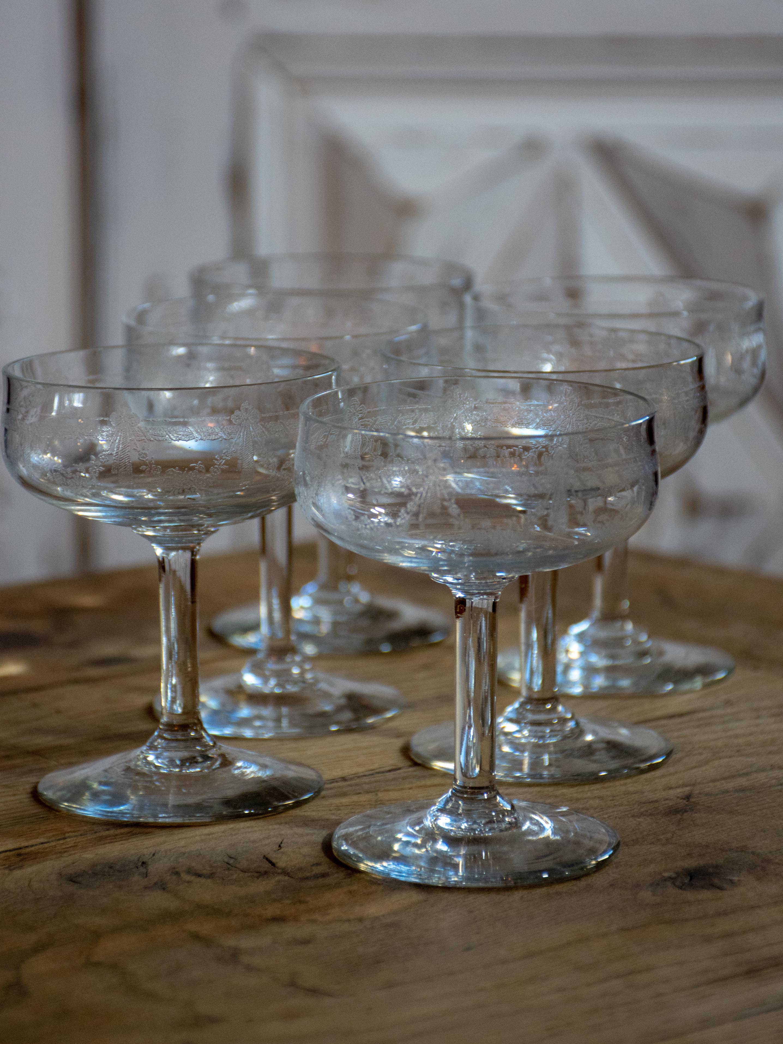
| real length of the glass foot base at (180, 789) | 8 cm |
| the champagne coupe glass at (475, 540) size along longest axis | 12 cm |
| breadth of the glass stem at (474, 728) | 1 cm |
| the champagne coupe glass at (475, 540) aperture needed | 7 cm |
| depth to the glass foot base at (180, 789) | 58 cm |
